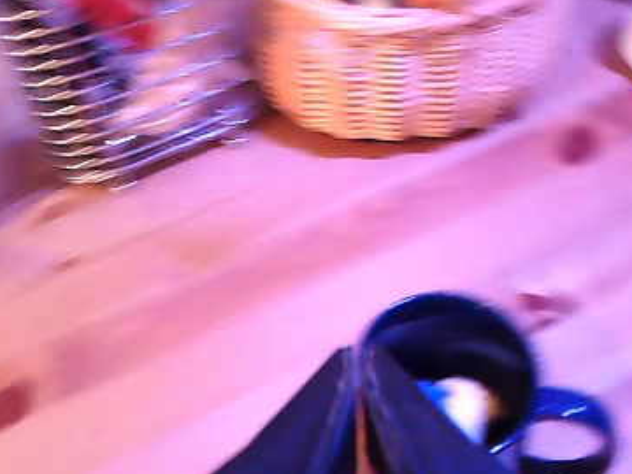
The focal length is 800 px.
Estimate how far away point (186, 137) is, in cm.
54.7
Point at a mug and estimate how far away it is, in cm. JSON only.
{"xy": [438, 334], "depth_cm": 38.3}
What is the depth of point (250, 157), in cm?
56.4
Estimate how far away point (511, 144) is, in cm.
55.4
